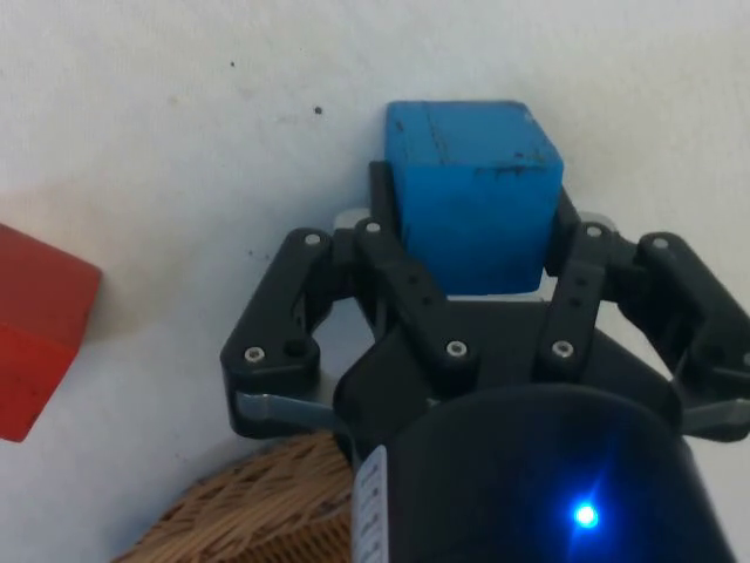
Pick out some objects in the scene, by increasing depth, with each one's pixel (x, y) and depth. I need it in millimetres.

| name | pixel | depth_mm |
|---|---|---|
| red cube | [47, 294] | 240 |
| brown wicker basket | [290, 502] | 269 |

